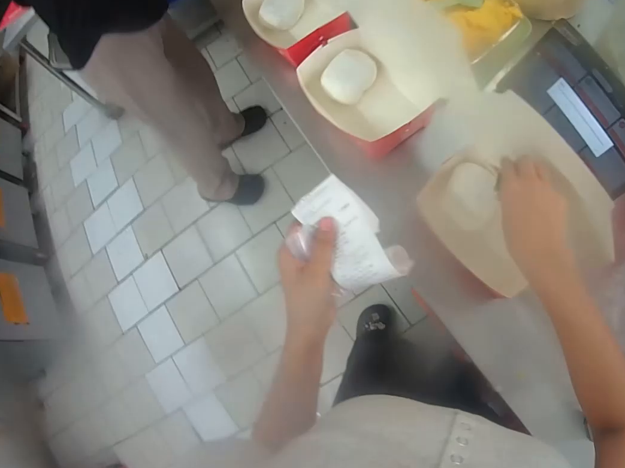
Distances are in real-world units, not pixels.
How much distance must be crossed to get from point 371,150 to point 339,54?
0.161 meters

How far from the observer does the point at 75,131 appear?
161.9 cm

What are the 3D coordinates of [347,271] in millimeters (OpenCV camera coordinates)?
(33, 36, 347)

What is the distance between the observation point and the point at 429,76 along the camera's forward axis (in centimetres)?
43.4

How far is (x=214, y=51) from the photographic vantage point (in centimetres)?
146.8

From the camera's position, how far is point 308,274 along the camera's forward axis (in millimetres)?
357

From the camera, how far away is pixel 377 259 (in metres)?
0.337

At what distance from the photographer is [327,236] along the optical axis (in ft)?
1.201

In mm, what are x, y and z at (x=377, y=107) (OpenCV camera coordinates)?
(94, -190, 528)

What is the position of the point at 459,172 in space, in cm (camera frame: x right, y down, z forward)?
(19.3, -8.1, 45.5)

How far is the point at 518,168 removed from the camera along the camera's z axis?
0.324 m

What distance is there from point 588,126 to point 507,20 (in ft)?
0.709

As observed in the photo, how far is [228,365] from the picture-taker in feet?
4.380

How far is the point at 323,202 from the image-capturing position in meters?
0.361
